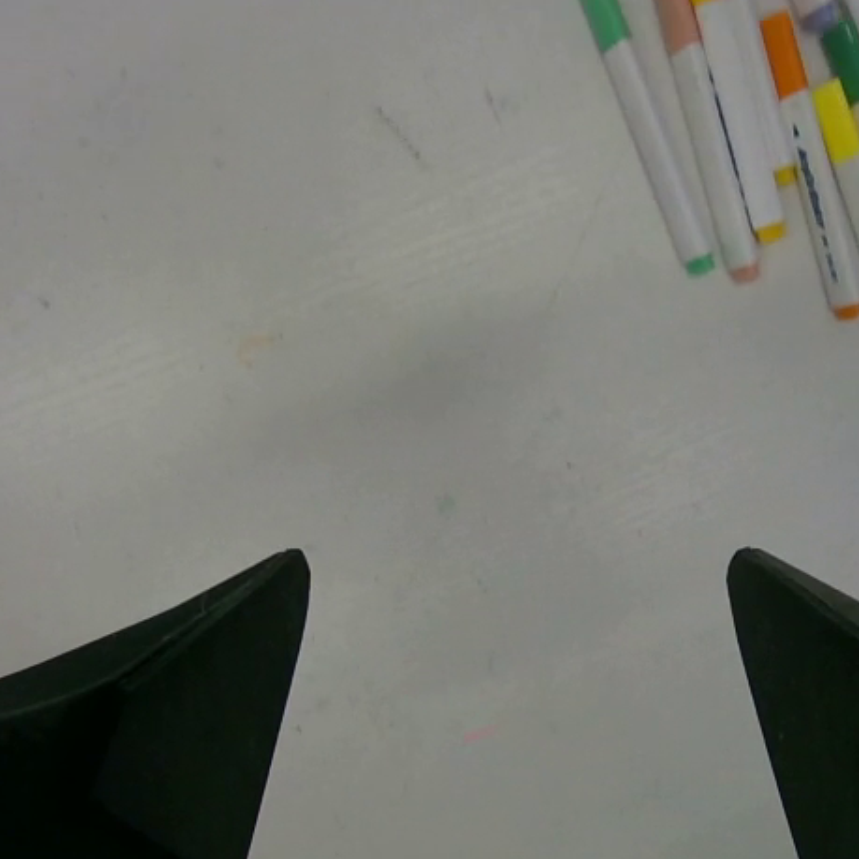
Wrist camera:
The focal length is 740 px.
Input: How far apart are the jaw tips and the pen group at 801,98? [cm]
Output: 22.9 cm
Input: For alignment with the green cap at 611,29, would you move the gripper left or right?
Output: right
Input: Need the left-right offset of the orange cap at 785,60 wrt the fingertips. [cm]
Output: right by 10.1 cm
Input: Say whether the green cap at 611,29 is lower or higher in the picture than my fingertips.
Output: higher
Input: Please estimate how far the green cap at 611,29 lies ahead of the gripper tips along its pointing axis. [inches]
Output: 8.7 in
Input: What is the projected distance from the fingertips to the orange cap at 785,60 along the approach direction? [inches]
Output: 8.3 in
